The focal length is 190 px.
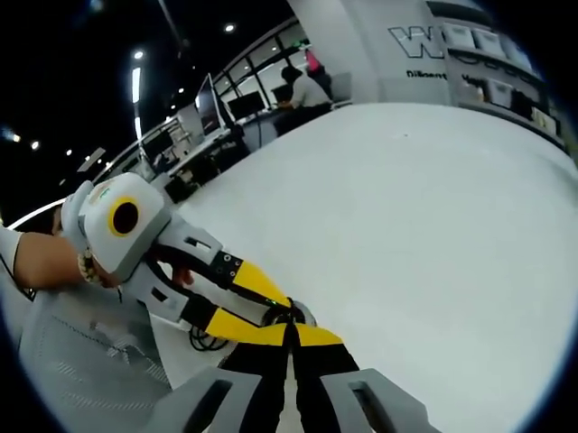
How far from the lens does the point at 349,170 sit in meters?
0.300

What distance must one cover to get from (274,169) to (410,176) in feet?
0.961

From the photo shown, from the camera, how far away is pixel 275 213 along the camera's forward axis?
10.96 inches

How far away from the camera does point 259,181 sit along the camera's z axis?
39.3 cm

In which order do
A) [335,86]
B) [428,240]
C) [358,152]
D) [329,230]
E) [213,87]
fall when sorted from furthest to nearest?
[335,86] > [213,87] > [358,152] > [329,230] > [428,240]

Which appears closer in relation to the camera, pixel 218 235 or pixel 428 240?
pixel 428 240

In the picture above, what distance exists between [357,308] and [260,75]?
437.0 centimetres

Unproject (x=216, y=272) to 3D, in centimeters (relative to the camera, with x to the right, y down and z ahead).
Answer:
(-5.5, 3.1, 12.9)

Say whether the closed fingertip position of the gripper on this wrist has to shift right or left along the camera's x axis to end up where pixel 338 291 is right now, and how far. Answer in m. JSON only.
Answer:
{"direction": "right", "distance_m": 0.036}

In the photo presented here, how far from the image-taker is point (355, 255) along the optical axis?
0.174 metres

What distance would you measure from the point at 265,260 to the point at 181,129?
554.6cm

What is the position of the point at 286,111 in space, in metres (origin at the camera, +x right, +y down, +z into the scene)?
(-0.050, -1.264, 1.761)

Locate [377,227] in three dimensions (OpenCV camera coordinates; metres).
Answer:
(0.092, -0.002, 0.188)

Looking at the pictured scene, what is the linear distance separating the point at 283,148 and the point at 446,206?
1.553 ft

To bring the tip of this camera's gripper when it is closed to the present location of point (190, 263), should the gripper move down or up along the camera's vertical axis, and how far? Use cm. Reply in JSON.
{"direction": "up", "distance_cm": 3.3}

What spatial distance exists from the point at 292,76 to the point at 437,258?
2.105 meters

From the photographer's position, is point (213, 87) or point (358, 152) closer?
point (358, 152)

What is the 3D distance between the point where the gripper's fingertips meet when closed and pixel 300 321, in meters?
0.005

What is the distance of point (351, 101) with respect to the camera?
65.53 inches

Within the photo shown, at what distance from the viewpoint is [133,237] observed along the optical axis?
101mm

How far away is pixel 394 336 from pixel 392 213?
0.137 metres

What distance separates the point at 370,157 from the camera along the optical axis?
31.3 centimetres

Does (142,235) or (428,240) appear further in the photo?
(428,240)

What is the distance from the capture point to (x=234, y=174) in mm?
515

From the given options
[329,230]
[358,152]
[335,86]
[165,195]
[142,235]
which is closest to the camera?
[142,235]

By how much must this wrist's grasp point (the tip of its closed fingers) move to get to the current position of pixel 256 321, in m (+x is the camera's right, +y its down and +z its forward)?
(-0.035, 0.021, 0.030)

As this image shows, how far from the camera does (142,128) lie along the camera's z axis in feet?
10.721
